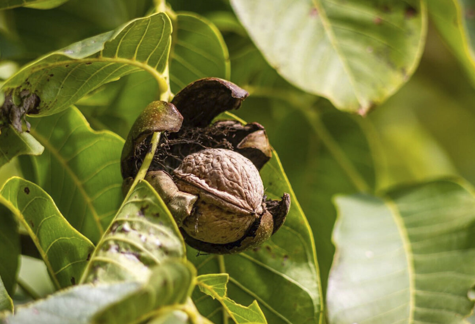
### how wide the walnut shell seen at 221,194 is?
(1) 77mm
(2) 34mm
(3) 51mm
(2) 34mm

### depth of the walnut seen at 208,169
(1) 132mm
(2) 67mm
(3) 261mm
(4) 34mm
(3) 261mm

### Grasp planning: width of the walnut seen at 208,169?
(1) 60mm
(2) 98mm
(1) 60mm

